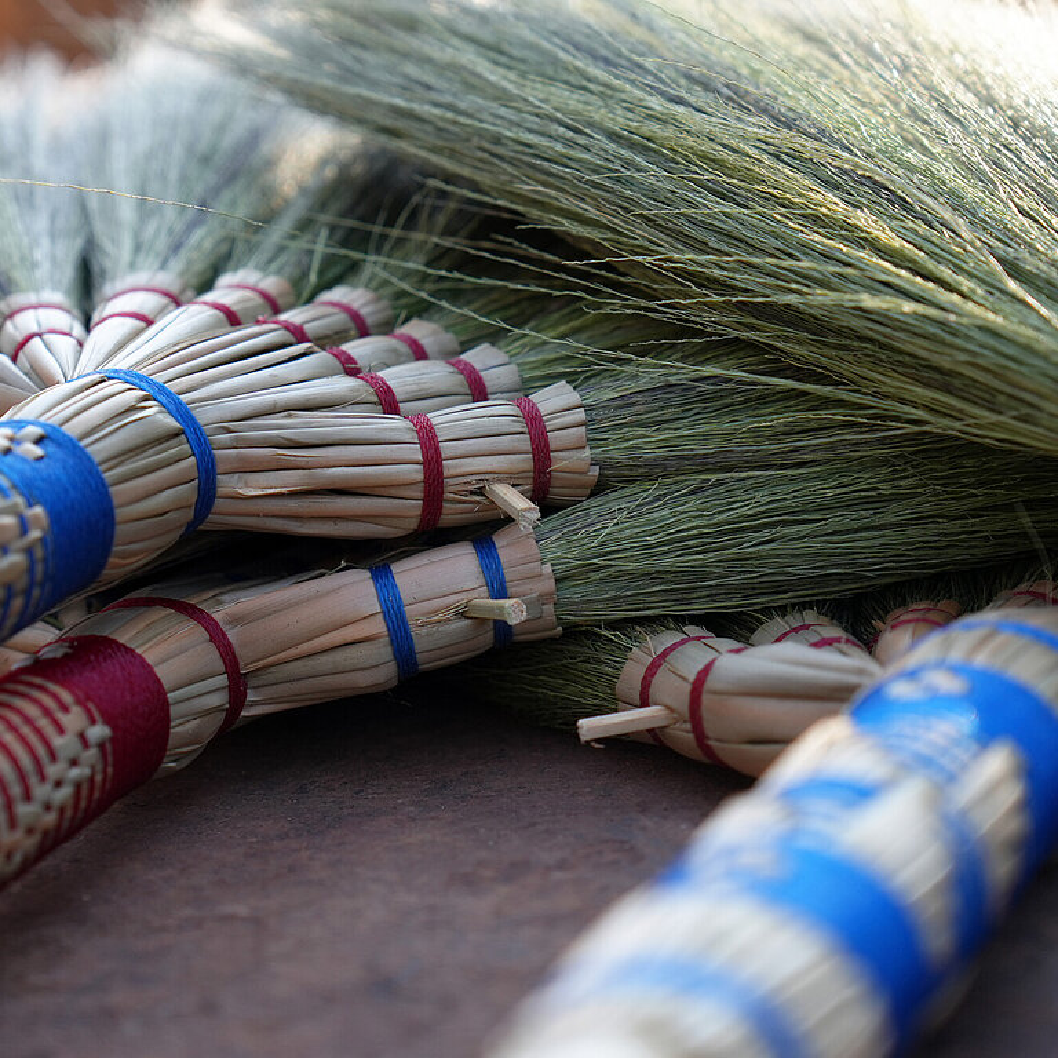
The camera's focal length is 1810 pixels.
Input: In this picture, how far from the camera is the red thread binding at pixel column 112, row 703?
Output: roughly 428 mm
